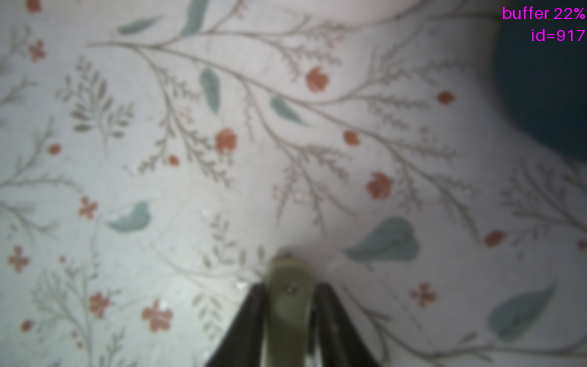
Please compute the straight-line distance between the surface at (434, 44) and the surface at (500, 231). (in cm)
around 8 cm
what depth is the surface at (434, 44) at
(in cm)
around 9 cm
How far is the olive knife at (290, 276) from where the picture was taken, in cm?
around 9 cm
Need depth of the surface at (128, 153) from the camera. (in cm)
around 11 cm
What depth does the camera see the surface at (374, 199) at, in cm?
around 10 cm
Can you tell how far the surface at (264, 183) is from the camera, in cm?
around 10 cm
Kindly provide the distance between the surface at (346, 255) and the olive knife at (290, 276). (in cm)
around 3 cm
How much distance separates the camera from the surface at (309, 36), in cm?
around 10 cm
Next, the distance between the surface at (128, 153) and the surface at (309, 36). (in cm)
around 11 cm
